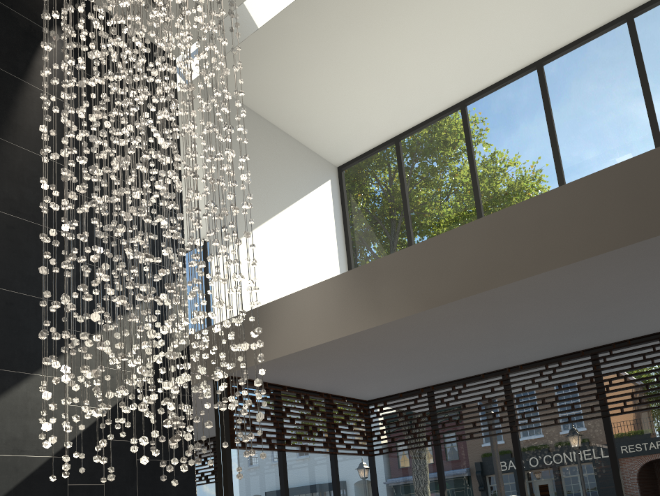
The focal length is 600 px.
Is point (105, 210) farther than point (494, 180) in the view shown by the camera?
No

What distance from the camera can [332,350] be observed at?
15.9 feet

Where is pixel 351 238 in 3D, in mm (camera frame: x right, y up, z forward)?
(277, 101, 7861)

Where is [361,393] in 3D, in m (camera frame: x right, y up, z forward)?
(0.35, -1.58, 6.49)

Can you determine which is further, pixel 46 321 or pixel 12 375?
pixel 12 375

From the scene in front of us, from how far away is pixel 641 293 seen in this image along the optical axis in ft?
14.1

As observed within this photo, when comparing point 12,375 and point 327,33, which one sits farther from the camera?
point 327,33

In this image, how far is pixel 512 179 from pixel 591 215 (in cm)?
310

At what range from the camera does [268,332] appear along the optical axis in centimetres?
505

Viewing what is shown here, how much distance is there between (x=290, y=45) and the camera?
6.43 metres

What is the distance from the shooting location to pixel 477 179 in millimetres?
6999

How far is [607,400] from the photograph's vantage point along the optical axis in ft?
17.7

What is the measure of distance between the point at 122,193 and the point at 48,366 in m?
1.61

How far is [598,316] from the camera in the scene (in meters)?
4.70

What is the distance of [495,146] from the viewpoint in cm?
699

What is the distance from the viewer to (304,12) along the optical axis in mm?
6107

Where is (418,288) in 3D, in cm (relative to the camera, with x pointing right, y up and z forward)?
(62, -28, 427)

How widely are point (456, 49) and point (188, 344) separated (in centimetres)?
401

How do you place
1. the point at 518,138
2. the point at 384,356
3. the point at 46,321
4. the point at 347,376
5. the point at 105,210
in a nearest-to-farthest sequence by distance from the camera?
the point at 46,321 → the point at 105,210 → the point at 384,356 → the point at 347,376 → the point at 518,138

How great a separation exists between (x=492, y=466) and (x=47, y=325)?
4483mm

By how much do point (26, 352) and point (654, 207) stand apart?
3974mm

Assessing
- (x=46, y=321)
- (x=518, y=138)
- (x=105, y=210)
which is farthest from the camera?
(x=518, y=138)

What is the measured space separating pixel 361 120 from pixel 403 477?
4.13 meters
